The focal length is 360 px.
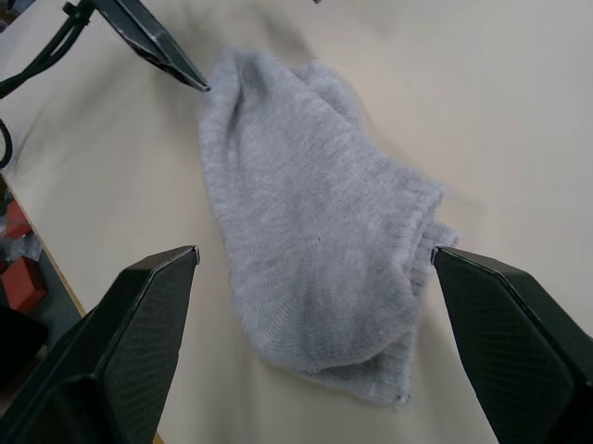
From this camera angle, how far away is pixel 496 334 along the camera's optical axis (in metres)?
0.072

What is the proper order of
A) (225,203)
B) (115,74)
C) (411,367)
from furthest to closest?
(115,74) → (225,203) → (411,367)

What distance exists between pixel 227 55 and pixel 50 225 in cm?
16.9

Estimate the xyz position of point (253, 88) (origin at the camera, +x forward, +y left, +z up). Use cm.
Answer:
(19.4, 2.1, 7.2)

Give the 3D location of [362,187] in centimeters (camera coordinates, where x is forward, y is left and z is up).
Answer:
(13.9, -2.7, 1.3)

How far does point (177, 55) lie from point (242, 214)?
76 mm

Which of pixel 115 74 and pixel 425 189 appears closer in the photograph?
pixel 425 189

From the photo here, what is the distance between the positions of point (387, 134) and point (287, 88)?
0.055 metres

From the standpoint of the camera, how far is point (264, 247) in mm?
151

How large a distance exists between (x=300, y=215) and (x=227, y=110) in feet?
0.265

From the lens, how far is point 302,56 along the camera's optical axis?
0.227m

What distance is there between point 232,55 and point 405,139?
0.116 metres

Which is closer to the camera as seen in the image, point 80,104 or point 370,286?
point 370,286

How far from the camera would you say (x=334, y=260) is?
130mm

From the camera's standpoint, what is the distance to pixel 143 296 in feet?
0.223

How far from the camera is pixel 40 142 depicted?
312mm

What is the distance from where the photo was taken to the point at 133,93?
284 mm

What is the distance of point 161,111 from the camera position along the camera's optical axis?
25.7 centimetres

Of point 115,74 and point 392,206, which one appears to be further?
point 115,74

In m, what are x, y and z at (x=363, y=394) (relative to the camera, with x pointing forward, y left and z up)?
(0.115, -0.023, -0.056)

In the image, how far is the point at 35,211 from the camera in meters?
0.266

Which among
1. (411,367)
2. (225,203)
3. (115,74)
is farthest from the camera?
(115,74)
